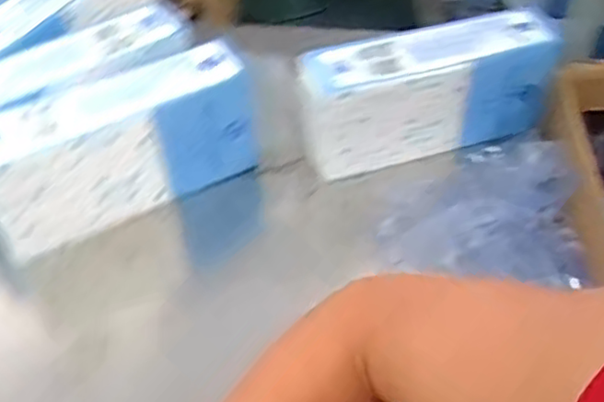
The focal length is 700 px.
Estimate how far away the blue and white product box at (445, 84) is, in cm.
96.2
